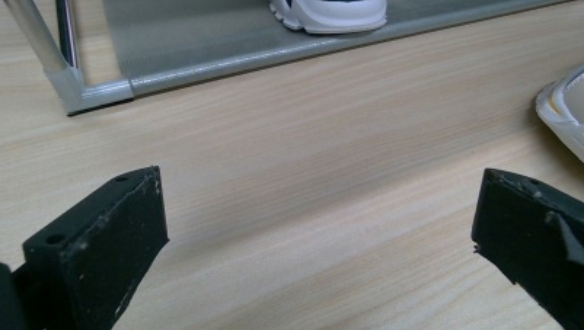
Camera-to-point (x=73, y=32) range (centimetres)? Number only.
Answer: 20.3
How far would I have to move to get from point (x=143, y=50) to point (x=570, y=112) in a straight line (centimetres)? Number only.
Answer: 25.5
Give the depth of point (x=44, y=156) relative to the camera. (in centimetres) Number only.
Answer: 15.7
